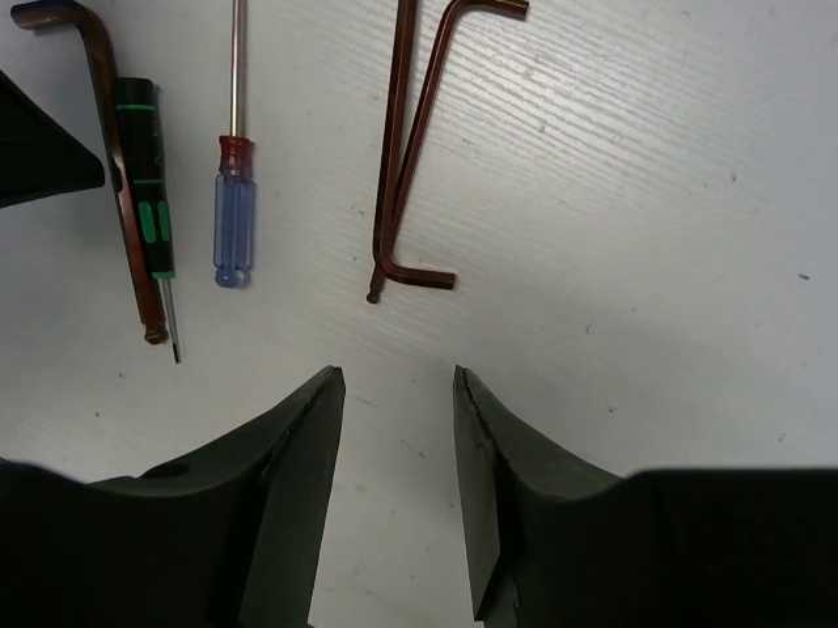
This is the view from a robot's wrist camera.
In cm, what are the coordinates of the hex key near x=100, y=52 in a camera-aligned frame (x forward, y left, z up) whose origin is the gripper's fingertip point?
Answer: (9.8, 15.0, 14.8)
